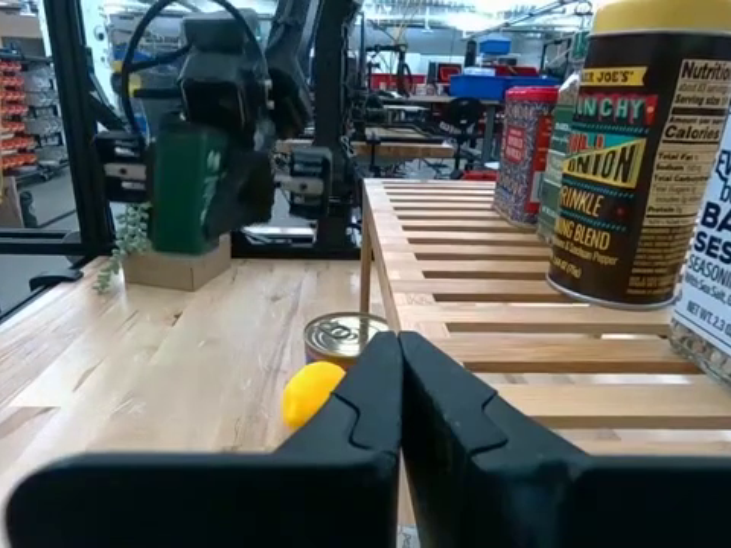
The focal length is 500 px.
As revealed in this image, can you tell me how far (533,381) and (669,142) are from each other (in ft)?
0.312

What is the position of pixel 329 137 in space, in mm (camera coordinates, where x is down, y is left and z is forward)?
(-190, 50, 684)

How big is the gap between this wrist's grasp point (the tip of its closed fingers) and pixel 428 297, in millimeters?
84

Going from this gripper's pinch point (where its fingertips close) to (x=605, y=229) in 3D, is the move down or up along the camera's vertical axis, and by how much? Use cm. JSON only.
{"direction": "up", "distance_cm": 3.5}

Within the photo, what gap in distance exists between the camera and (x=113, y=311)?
0.554 meters

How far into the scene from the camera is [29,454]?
1.108 feet

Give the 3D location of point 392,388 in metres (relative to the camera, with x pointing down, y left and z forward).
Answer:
(0.018, -0.004, 0.075)

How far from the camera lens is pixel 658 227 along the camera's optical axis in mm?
177

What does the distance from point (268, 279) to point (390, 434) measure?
61.8cm

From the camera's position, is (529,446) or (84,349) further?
(84,349)

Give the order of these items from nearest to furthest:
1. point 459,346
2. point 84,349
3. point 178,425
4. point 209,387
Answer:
point 459,346, point 178,425, point 209,387, point 84,349

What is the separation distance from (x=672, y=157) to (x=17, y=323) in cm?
60.3

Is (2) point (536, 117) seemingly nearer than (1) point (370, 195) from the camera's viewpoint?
Yes

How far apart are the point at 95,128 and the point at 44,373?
1.310 ft

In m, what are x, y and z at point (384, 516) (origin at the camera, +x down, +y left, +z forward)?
(0.017, -0.001, 0.034)

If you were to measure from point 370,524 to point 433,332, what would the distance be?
13.0 centimetres

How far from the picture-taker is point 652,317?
0.183 meters

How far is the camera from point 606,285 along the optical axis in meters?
0.187

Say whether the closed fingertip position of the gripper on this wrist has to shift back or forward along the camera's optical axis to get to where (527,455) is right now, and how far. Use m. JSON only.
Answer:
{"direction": "back", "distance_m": 0.052}

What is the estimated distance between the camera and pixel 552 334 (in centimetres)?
17.1

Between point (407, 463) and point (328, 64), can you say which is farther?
point (328, 64)

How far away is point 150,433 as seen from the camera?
0.366 m

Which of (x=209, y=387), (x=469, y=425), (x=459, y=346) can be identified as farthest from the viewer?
(x=209, y=387)

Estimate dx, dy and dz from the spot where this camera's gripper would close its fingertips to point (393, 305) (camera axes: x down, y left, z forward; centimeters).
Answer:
(-0.7, -0.3, 7.6)

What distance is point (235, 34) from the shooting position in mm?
370

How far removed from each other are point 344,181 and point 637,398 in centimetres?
60.9

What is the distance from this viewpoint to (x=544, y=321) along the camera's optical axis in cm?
17.3
